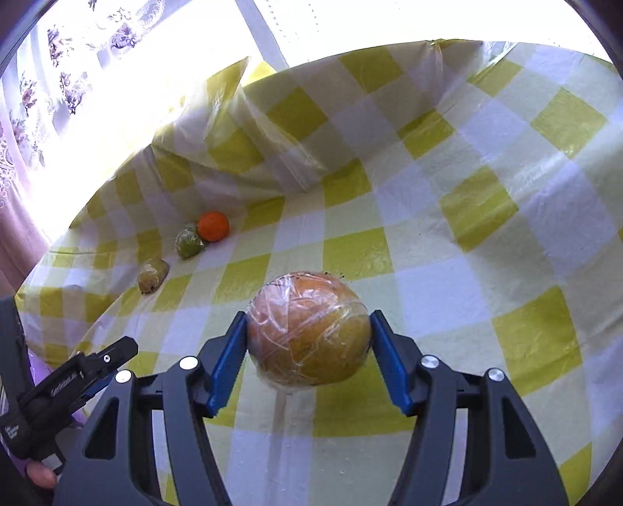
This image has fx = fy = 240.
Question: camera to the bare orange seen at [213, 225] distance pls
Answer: That's 29.4 cm.

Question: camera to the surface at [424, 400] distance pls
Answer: That's 5.9 cm.

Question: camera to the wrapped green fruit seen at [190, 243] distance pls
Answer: That's 30.1 cm.

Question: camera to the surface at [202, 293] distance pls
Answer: That's 24.1 cm.

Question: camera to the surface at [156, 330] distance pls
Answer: That's 22.5 cm.

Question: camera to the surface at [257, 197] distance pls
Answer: That's 31.9 cm.

